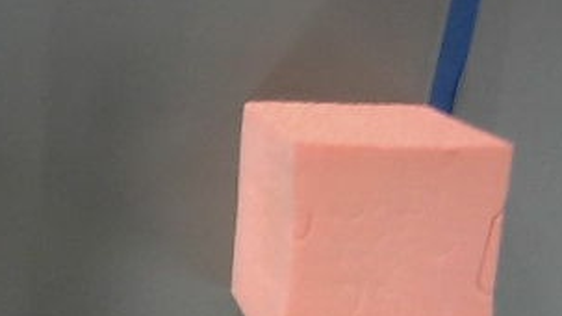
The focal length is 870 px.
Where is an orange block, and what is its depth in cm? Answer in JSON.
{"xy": [368, 237], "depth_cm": 22.8}
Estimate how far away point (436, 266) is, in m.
0.232
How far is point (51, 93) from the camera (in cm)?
26.7
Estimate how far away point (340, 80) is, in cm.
27.8
